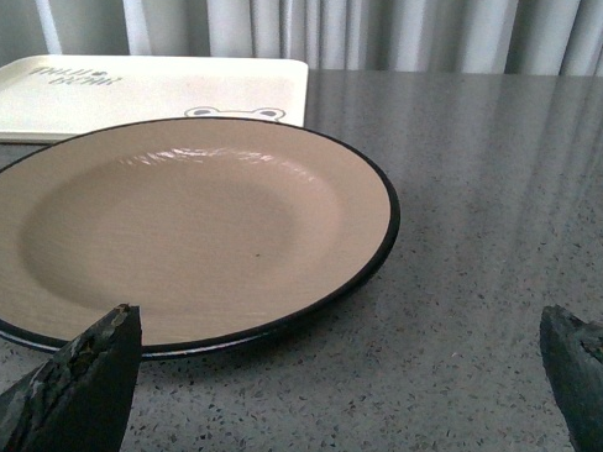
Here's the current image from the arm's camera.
the surface at (452, 116) camera depth - 52.3 cm
the surface at (444, 331) camera depth - 24.3 cm
the surface at (267, 262) camera depth - 25.2 cm
the surface at (251, 237) camera depth - 27.2 cm
the surface at (355, 52) camera depth - 65.2 cm
